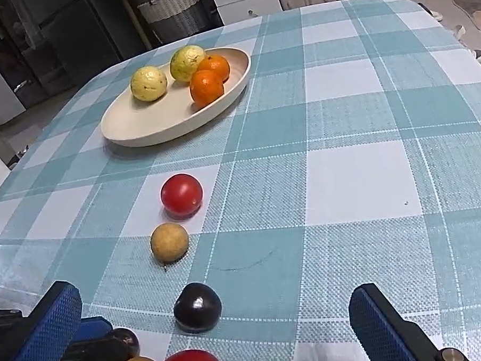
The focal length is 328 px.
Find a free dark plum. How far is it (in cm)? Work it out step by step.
Pixel: (198, 309)
Edges: (178, 298), (218, 322)
Apparent size = √((218 - 178)² + (322 - 298)²) = 47 px
Real size ≈ 2.6 cm
Depth = focal length × real size / apparent size = 328 × 2.6 / 47 = 18.1 cm
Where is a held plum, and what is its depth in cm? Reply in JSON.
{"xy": [125, 339], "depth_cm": 17.4}
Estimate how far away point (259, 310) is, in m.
0.17
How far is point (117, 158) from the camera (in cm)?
36.0
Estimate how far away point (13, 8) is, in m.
1.89
